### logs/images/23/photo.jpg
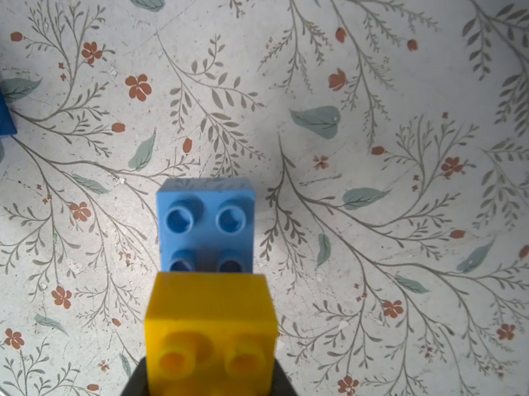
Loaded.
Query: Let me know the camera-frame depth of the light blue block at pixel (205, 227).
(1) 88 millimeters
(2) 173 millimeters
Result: 1
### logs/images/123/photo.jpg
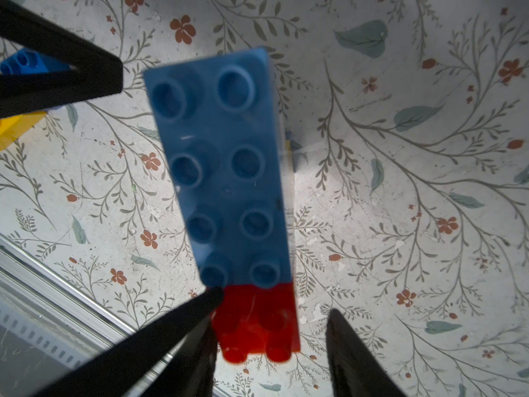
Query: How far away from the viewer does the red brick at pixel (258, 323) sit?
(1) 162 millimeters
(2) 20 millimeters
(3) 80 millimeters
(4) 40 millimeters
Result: 3
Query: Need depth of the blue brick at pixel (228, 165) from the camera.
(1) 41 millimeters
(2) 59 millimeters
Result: 2
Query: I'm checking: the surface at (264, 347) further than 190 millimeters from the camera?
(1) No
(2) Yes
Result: 1
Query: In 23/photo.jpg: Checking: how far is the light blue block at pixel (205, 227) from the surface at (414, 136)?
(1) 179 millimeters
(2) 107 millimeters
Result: 1
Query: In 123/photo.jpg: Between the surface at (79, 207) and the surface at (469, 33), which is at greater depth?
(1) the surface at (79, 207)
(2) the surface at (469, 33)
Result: 1
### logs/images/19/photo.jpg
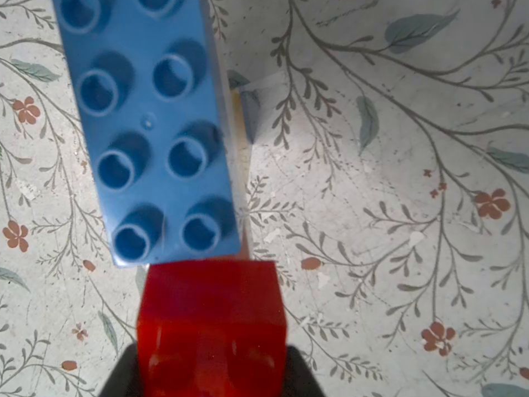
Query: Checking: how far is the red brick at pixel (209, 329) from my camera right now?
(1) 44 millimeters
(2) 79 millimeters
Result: 2
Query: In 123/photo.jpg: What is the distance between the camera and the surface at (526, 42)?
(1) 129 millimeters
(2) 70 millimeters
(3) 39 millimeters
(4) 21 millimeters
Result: 1
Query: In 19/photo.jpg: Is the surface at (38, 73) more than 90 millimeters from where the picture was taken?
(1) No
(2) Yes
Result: 2
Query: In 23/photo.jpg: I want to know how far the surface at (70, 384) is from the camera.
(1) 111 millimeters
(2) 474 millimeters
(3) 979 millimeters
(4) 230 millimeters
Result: 4
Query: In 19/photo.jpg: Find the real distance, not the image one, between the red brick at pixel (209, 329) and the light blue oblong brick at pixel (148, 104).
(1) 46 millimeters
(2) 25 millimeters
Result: 1
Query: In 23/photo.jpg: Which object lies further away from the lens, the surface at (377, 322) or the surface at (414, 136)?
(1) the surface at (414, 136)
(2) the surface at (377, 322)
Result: 2
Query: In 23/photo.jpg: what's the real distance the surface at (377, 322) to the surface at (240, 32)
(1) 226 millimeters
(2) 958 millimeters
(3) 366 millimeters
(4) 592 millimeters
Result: 1
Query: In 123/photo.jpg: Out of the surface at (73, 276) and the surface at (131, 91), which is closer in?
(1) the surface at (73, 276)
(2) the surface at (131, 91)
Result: 2
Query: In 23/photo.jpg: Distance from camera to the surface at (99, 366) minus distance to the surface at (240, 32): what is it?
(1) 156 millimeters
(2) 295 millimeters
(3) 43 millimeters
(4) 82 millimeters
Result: 3
